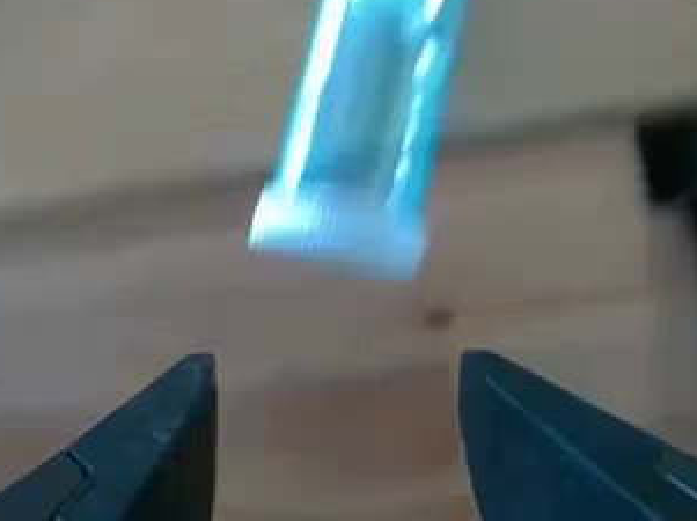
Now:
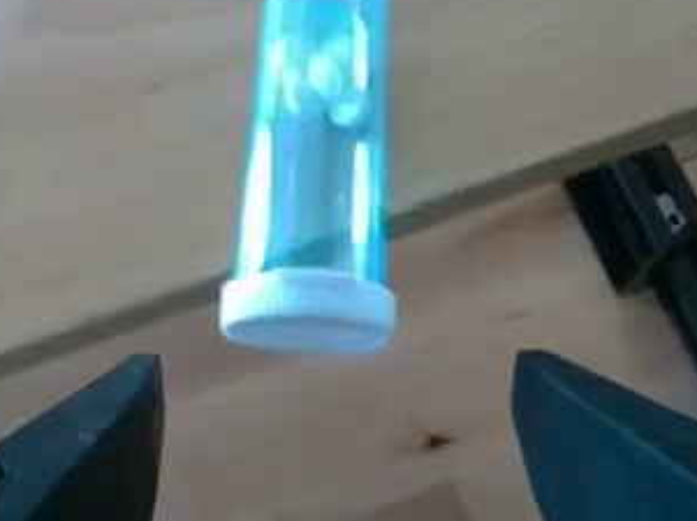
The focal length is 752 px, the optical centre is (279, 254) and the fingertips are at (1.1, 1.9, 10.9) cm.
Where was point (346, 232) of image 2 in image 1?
[392, 147]
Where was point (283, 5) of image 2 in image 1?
out of view
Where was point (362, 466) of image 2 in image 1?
[366, 330]
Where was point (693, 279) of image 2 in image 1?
out of view
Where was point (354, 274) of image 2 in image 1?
[389, 208]
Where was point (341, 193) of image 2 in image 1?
[394, 112]
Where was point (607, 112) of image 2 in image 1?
[689, 67]
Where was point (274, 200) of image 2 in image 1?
[325, 108]
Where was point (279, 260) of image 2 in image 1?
[319, 172]
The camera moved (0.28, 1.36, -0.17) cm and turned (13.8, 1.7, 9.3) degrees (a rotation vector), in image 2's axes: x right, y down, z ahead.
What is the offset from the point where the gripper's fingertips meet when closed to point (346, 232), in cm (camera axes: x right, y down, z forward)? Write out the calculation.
Match in image 1: (392, 147)
Lens distortion: small
With the camera's turn undone = (392, 147) rotated by (-13.8, -1.7, -9.3) degrees = (365, 313)
Disparity in y = 313 - 232 = 81 px
Pixels from centre = 313 - 254 = 59 px
Depth = (focal length * move down - pixels from centre * move ahead) / disparity = (752 * 1.36 - 59 * (-0.17)) / 81 = (1022.72 - (-10.03)) / 81 = 1032.75 / 81 = 12.8 cm
Right of the camera = (x - centre x) * depth / focal length = (346 - 279) * 12.8 / 752 = 1.1 cm
Down from the camera = (y - centre y) * depth / focal length = (232 - 254) * 12.8 / 752 = -0.4 cm
From the fingertips = (right, down, depth) - fingertips = (1.1, -0.4, 12.8) - (1.1, 1.9, 10.9) = (0.0, -2.3, 1.9) cm
Between the fingers? no
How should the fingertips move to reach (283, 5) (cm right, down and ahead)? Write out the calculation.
Match in image 1: out of view, so can't triangulate
Estimated depth: about 13.4 cm
Right of the camera = (x - centre x) * depth / focal length = (283 - 279) * 13.4 / 752 = 0.1 cm
Down from the camera = (y - centre y) * depth / focal length = (5 - 254) * 13.4 / 752 = -4.4 cm
From the fingertips = (right, down, depth) - fingertips = (0.1, -4.4, 13.4) - (1.1, 1.9, 10.9) = (-1.0, -6.3, 2.5) cm
Between the fingers? no
